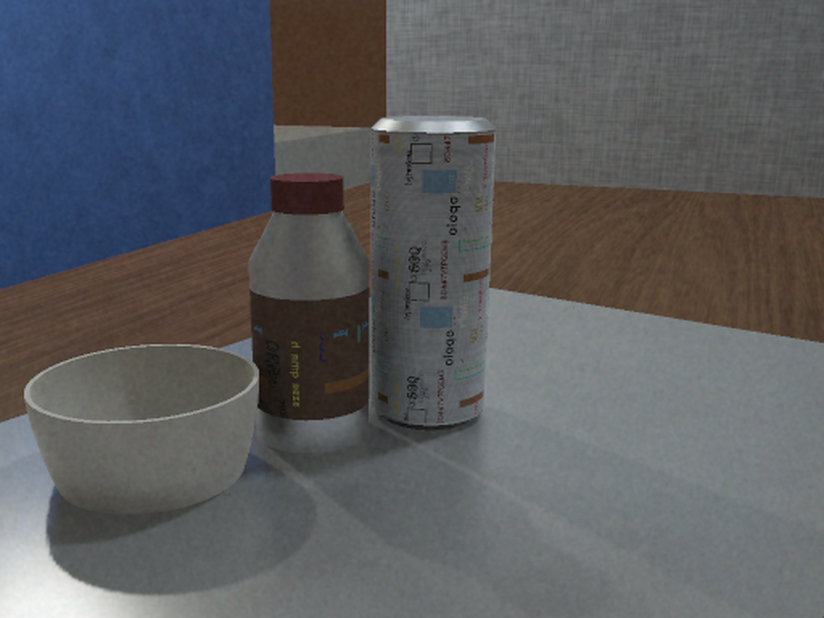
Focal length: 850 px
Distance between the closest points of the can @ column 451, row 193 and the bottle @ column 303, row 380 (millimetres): 5
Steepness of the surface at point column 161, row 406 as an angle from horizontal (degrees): 76
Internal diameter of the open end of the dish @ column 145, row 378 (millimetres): 84
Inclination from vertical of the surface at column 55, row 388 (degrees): 6
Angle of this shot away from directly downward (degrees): 75
